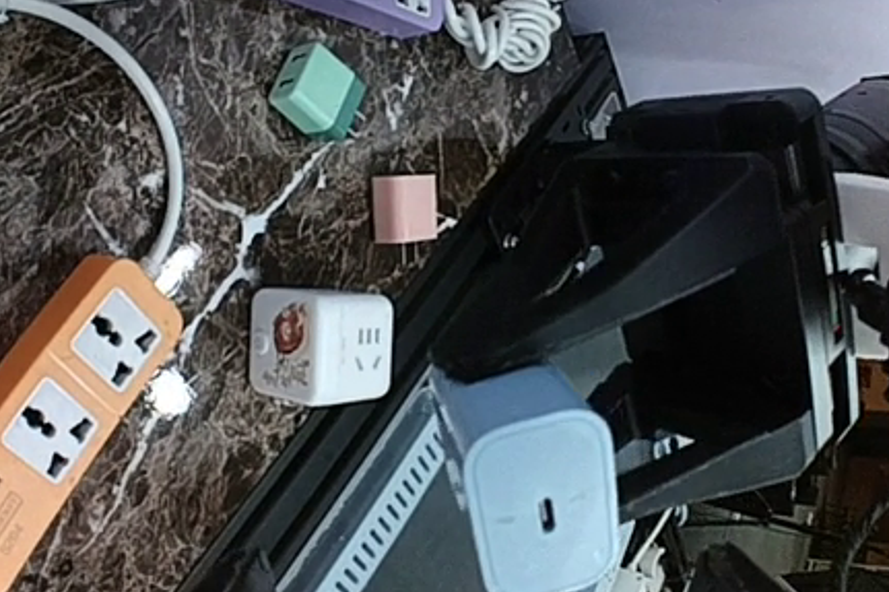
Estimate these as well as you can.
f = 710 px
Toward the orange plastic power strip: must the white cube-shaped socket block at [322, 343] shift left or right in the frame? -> left
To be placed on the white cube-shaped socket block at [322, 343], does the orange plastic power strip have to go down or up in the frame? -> up
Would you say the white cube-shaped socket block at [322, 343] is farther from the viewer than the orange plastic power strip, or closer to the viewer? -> farther
